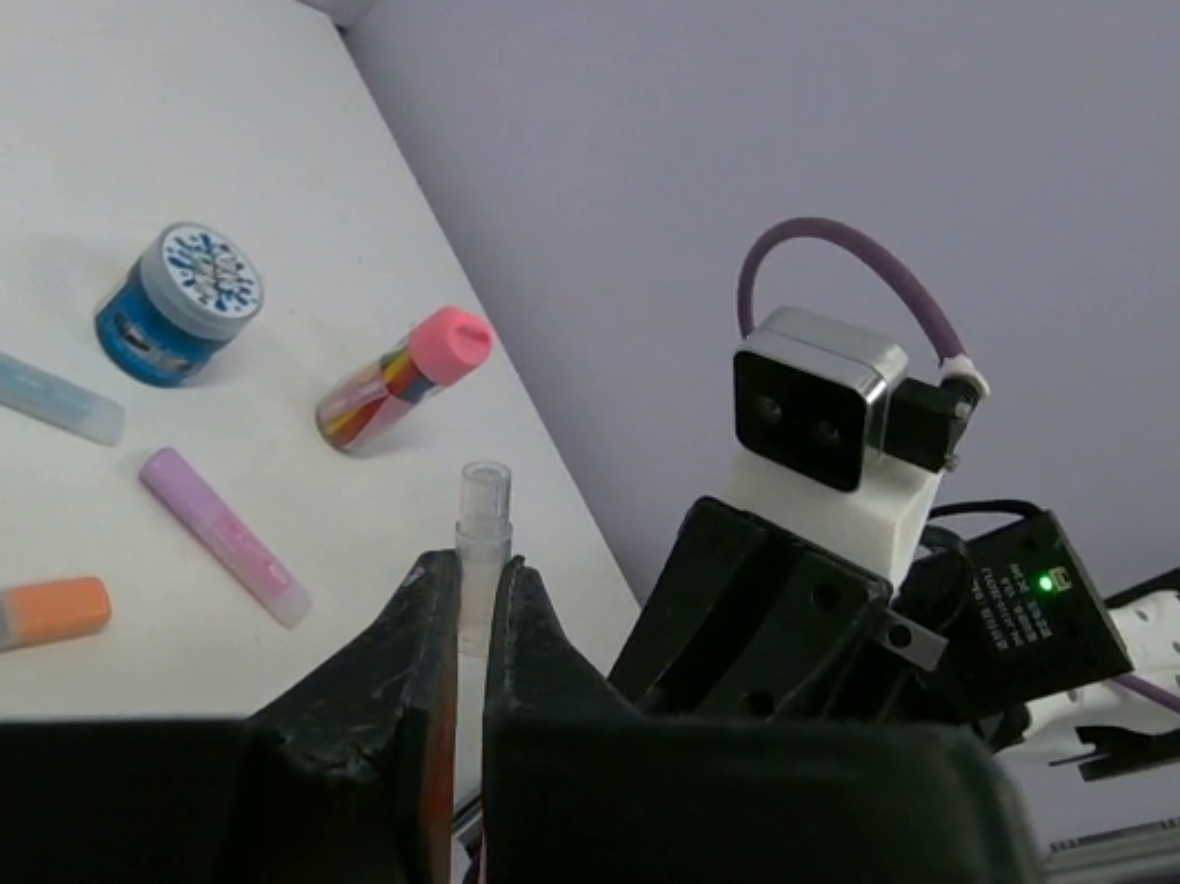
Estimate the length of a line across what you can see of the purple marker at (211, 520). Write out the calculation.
Real size ≈ 11.8 cm
Edge pixels: (150, 457), (304, 615)
Apparent size = √((304 - 150)² + (615 - 457)²) = 221 px
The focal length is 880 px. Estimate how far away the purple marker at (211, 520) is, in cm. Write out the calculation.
Distance from the camera = focal length · real size / apparent size = 880 · 11.8 / 221 = 47.0 cm
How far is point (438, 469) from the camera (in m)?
0.660
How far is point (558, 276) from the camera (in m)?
0.829
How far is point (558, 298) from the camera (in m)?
0.833
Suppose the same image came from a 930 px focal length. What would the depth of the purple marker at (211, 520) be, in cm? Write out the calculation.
Distance from the camera = focal length · real size / apparent size = 930 · 11.8 / 221 = 49.7 cm
